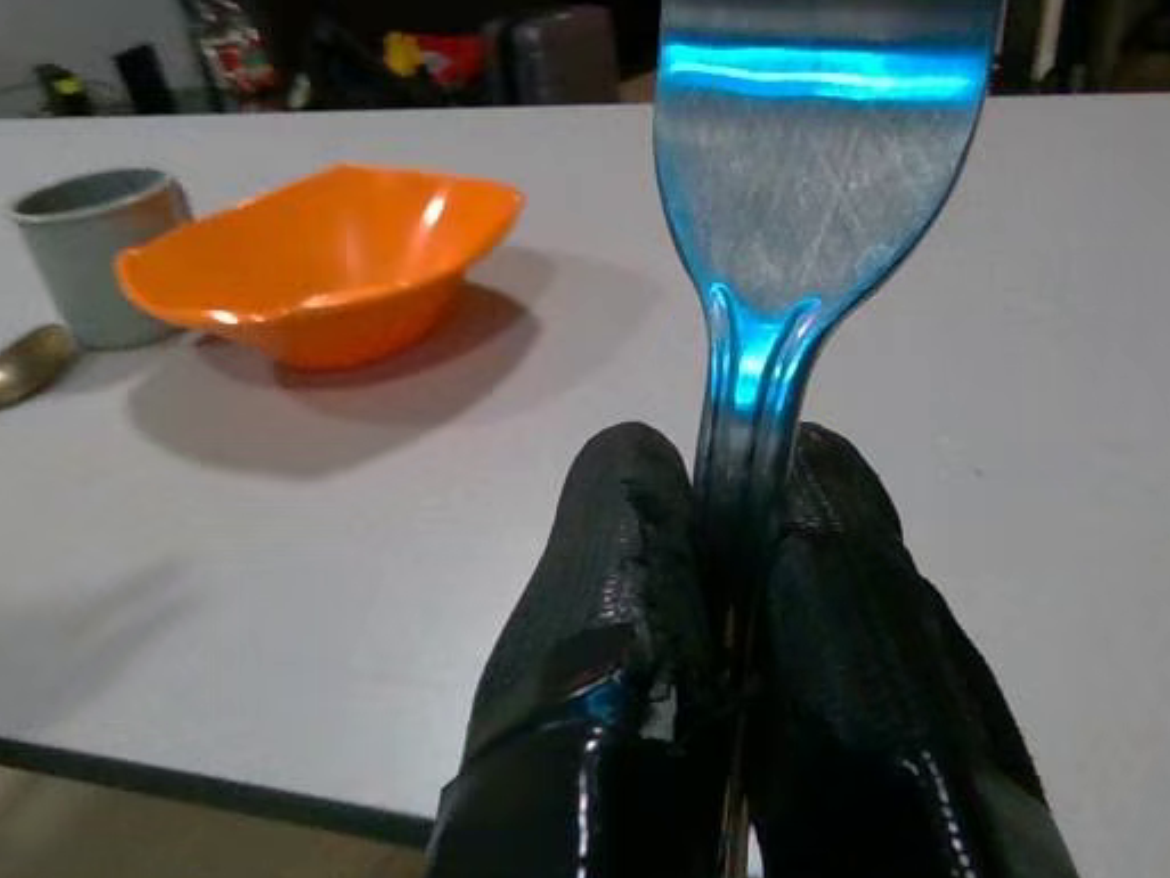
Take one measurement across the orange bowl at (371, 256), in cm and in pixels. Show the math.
Real span ~ 16.5 cm
Edge pixels: (189, 328), (520, 198)
Apparent span = sqrt((520 - 189)**2 + (328 - 198)**2) = 356 px
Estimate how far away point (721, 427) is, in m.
0.090
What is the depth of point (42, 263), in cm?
44.8
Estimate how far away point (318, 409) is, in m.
0.414
